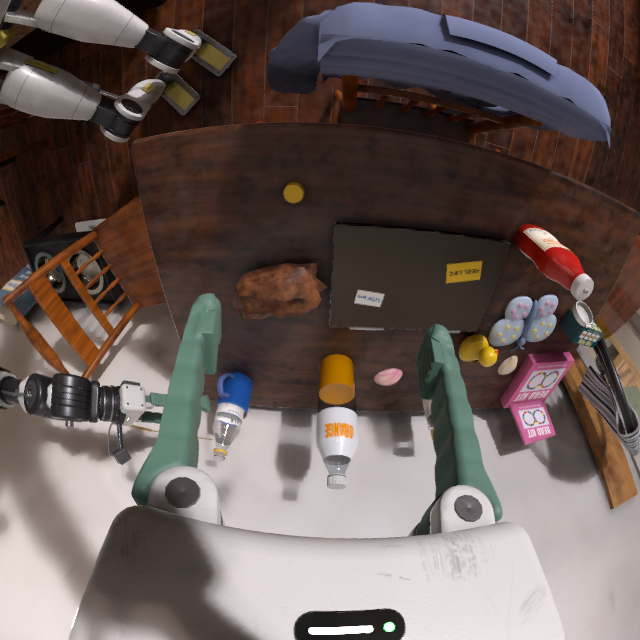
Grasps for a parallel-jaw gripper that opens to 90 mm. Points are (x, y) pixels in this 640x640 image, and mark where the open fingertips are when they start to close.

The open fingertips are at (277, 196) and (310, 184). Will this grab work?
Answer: Yes

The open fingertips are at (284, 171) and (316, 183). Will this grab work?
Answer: No

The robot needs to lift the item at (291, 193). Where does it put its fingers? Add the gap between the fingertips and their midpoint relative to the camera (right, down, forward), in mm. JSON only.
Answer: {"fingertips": [[278, 185], [309, 197]], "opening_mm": 53, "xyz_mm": [-40, -198, 428]}

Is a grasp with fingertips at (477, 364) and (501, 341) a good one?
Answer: Yes

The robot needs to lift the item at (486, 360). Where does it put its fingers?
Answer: [[476, 363], [499, 340]]

